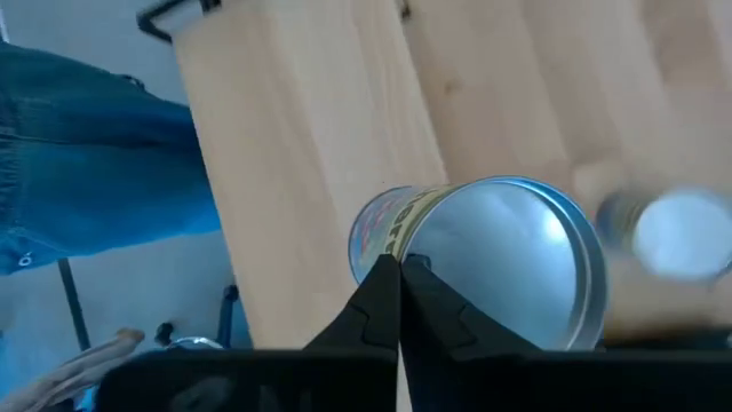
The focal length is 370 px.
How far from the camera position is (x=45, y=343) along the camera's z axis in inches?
75.02

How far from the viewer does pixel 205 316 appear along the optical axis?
1.577 meters

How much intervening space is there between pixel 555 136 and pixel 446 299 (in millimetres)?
354

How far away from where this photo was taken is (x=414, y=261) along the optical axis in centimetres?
9.8

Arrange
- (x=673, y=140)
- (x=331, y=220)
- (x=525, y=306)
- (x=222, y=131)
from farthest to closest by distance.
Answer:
(x=673, y=140) > (x=222, y=131) > (x=331, y=220) > (x=525, y=306)

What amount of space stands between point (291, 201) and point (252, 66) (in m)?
0.114

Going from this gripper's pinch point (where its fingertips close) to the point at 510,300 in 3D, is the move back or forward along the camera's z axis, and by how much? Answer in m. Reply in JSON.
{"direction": "forward", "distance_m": 0.022}

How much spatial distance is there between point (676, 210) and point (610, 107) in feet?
0.437

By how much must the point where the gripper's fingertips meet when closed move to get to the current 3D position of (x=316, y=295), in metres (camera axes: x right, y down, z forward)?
(-0.050, 0.054, 0.190)

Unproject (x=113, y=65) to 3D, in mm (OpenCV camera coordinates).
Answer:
(-1087, -600, 1605)

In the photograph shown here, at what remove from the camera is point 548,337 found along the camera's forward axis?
129mm

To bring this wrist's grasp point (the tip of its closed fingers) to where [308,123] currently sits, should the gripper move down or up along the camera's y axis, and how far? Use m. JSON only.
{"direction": "up", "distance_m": 0.082}

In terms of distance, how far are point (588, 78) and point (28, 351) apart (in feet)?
8.839

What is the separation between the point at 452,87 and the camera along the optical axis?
0.398 metres

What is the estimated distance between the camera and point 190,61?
1.047 feet

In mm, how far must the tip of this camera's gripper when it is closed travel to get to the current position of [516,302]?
50

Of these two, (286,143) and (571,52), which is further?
(571,52)

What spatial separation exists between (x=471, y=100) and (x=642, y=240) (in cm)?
20.4

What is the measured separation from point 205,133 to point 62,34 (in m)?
1.969

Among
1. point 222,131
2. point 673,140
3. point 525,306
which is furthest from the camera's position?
point 673,140

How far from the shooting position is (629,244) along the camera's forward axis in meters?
0.303

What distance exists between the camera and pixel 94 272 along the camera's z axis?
1.760m

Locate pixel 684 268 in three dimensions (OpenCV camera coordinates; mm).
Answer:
(227, 45, 264)

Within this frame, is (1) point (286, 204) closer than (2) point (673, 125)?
Yes

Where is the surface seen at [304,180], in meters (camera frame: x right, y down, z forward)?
(-0.047, -0.019, 0.295)

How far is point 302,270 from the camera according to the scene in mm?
302

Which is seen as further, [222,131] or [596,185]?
[596,185]
